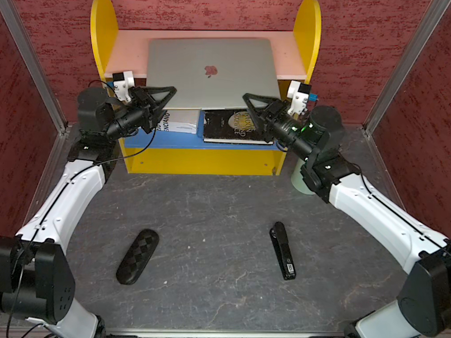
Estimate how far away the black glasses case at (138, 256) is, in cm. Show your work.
Edge pixels: (122, 284), (154, 229)
True size ≈ 16.6 cm
Apparent size = √((154 − 122)² + (284 − 229)²) = 64 px
Focal length ≈ 320 px
Depth = focal length × true size ÷ apparent size = 320 × 16.6 ÷ 64 = 83.0 cm
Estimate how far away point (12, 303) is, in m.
0.452
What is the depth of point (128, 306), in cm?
82.6
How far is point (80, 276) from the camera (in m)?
0.870
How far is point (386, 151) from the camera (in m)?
1.185
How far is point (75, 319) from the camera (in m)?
0.574
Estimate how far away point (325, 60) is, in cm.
105.6
